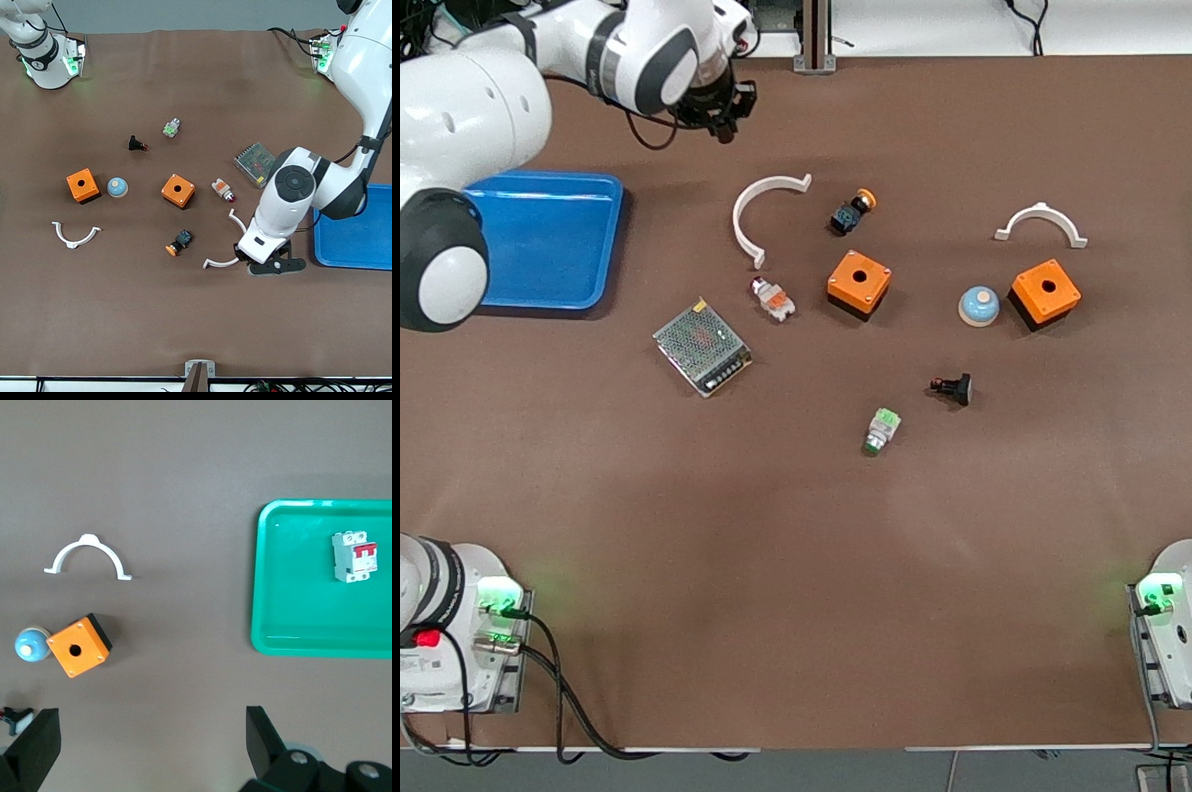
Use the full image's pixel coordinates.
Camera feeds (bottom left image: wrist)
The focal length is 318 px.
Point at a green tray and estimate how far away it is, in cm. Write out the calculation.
Location: (303, 604)
Edge pixels: (341, 657), (343, 499)
Span in pixels = √((343 − 341)² + (657 − 499)²) = 158 px
True span ≈ 26.6 cm
Depth = focal length × true span / span in pixels = 318 × 26.6 / 158 = 53.5 cm
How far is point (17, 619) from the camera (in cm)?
59.2
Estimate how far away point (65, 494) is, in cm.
53.9
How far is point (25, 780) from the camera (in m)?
0.11
